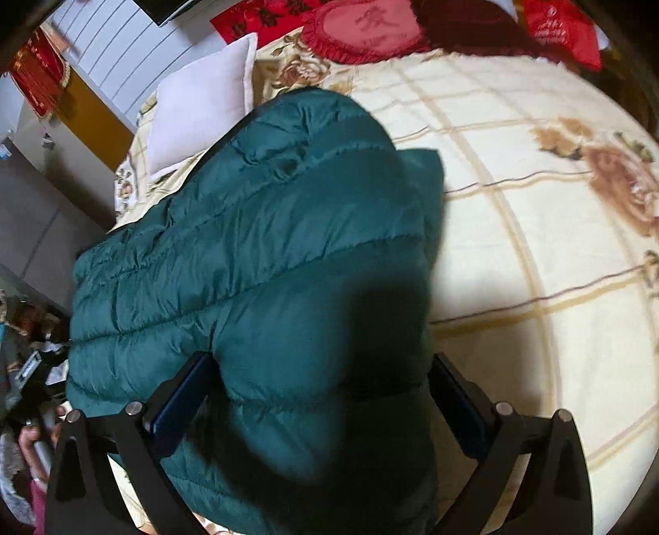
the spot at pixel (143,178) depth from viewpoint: 73 cm
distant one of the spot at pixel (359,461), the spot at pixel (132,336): the spot at pixel (132,336)
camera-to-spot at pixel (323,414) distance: 8 cm
